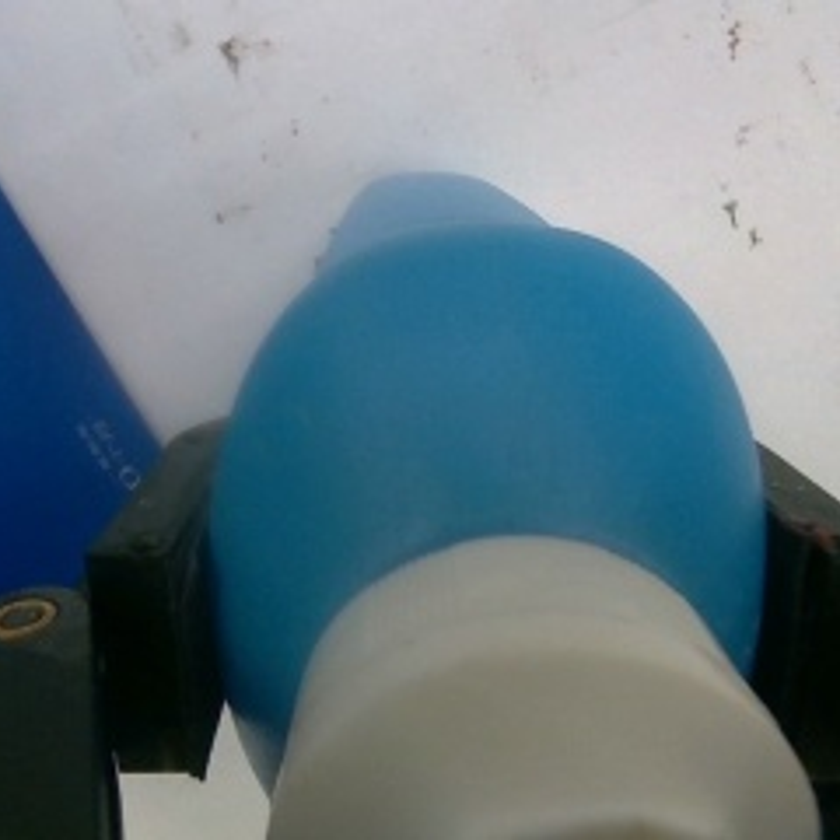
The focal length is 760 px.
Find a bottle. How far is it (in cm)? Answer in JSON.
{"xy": [484, 505], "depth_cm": 6.8}
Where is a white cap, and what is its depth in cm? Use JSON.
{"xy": [530, 708], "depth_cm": 4.9}
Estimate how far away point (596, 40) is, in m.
0.195
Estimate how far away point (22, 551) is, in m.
0.155
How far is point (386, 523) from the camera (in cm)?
7.0
